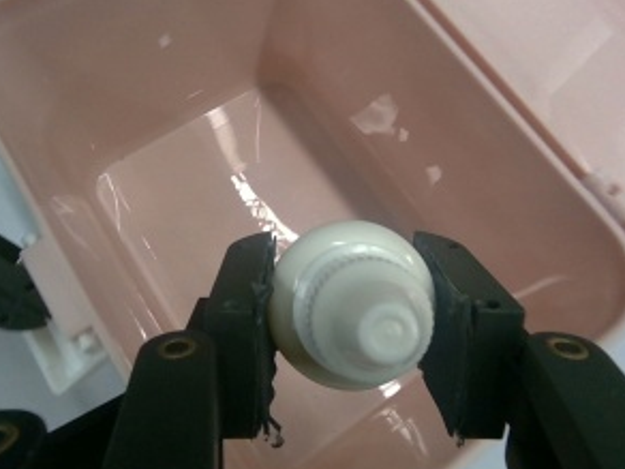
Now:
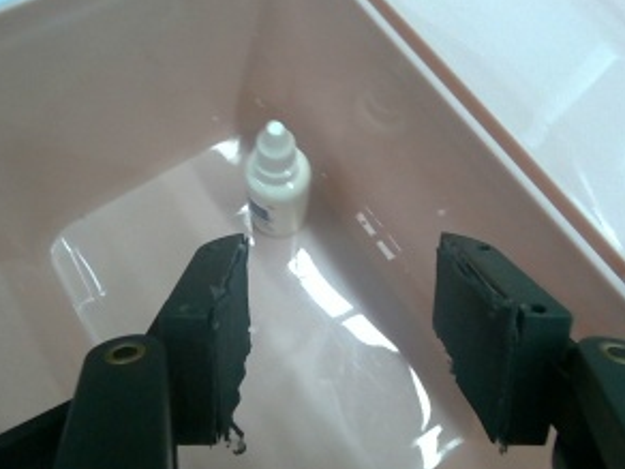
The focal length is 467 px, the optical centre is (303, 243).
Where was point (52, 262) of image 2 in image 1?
[99, 199]
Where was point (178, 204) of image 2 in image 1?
[207, 148]
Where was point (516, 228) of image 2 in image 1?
[502, 146]
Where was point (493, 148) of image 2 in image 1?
[484, 79]
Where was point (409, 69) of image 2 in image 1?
[417, 17]
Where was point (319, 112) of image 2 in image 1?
[335, 62]
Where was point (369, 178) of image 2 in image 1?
[378, 120]
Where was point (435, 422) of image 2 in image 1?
hidden
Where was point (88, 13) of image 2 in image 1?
out of view
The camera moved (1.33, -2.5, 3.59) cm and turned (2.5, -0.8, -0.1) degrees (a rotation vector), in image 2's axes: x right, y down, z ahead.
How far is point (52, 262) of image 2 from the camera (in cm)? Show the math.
Same point in image 1: (99, 199)
Lens distortion: small
With the camera's turn undone = (99, 199) rotated by (-2.5, 0.8, 0.1) degrees = (107, 219)
Shift in x = 107 − 52 = 55 px
Pixels from centre = 107 − 303 = -196 px
Depth = (focal length × move right − pixels from centre × move ahead) / shift = (467 × 1.33 − (-196) × 3.59) / 55 = (621.11 − (-703.64)) / 55 = 1324.75 / 55 = 24.1 cm
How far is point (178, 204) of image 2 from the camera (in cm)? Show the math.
Same point in image 1: (207, 148)
Lens distortion: small
With the camera's turn undone = (207, 148) rotated by (-2.5, 0.8, 0.1) degrees = (215, 169)
Shift in x = 215 − 178 = 37 px
Pixels from centre = 215 − 303 = -88 px
Depth = (focal length × move right − pixels from centre × move ahead) / shift = (467 × 1.33 − (-88) × 3.59) / 37 = (621.11 − (-315.92)) / 37 = 937.03 / 37 = 25.3 cm
